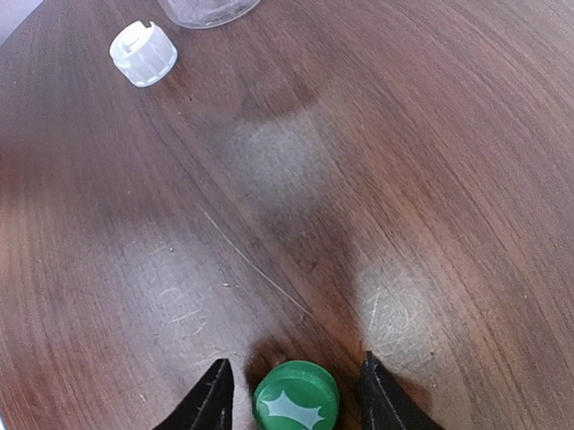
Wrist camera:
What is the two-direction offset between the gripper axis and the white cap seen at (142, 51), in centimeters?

left 8.0, up 11.2

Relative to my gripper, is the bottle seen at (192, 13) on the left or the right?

left

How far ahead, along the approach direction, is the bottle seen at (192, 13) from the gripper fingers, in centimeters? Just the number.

10.7

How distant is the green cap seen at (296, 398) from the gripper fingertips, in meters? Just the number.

0.008

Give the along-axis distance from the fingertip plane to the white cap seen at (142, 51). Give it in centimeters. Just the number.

9.1

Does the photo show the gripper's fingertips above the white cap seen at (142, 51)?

no

